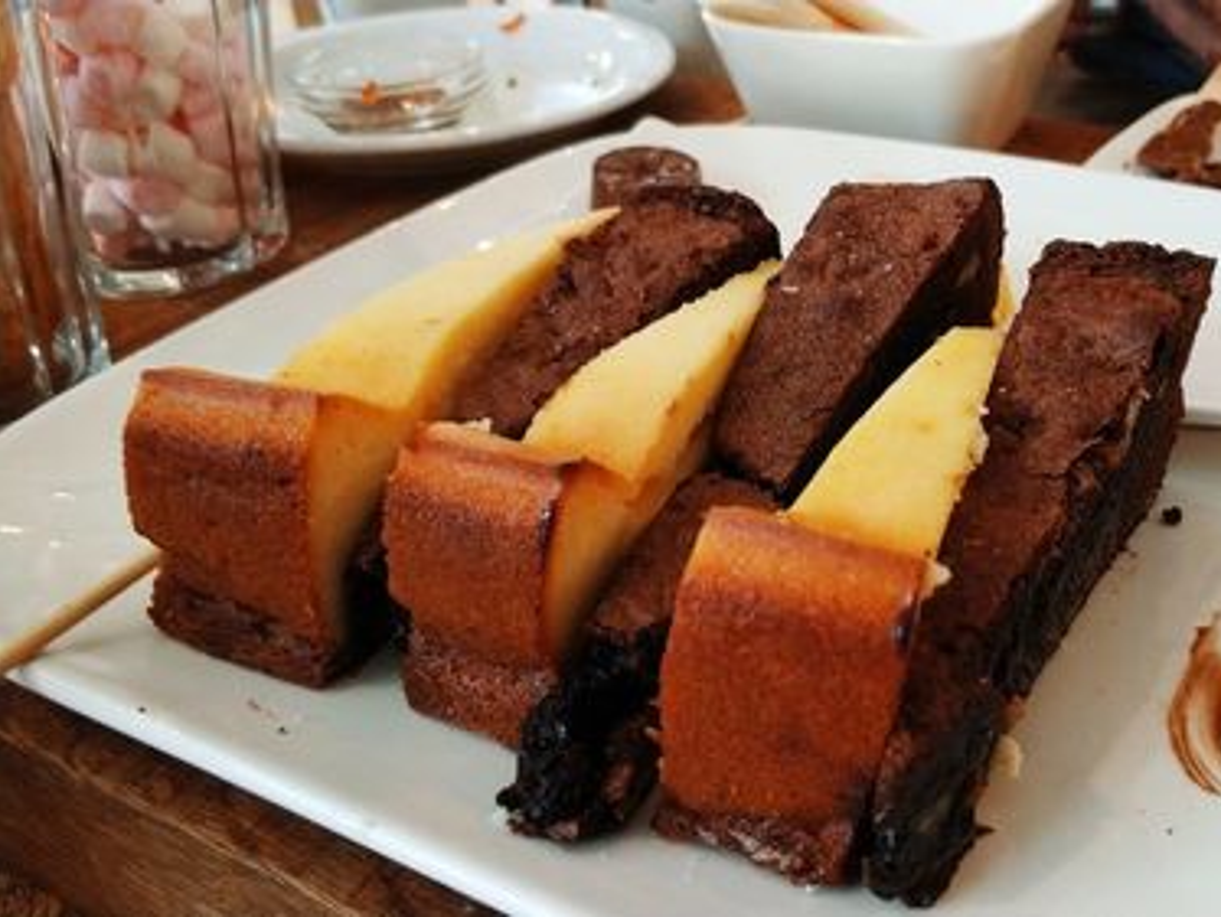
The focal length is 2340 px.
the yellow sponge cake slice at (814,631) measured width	0.030 meters
